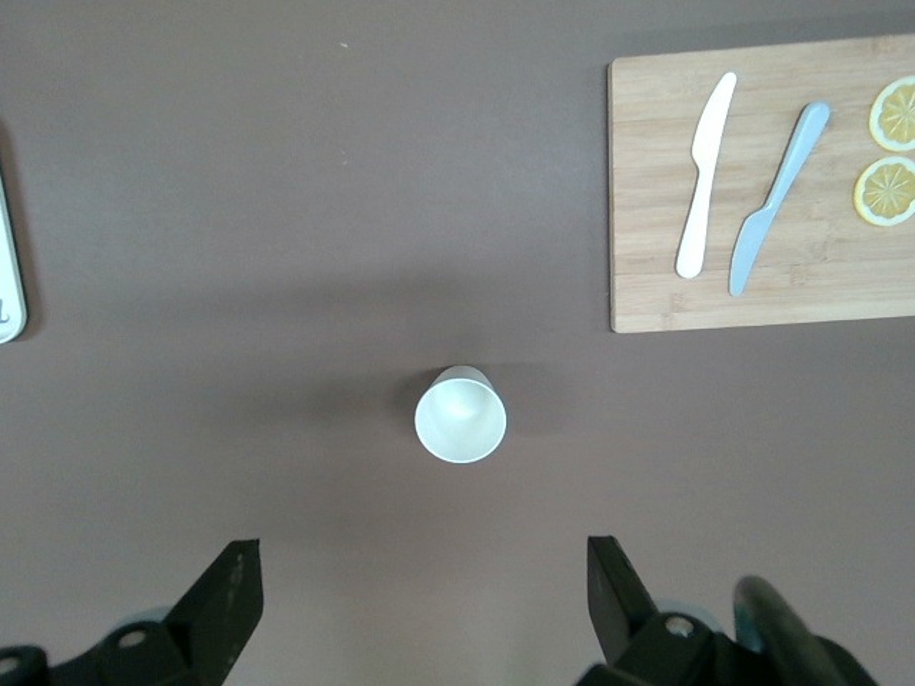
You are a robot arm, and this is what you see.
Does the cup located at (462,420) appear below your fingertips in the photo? no
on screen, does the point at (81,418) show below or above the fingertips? above
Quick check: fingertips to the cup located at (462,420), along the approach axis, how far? 37.2 centimeters
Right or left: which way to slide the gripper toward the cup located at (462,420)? right
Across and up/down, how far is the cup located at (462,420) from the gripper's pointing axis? right by 1.6 centimeters, then down by 5.7 centimeters
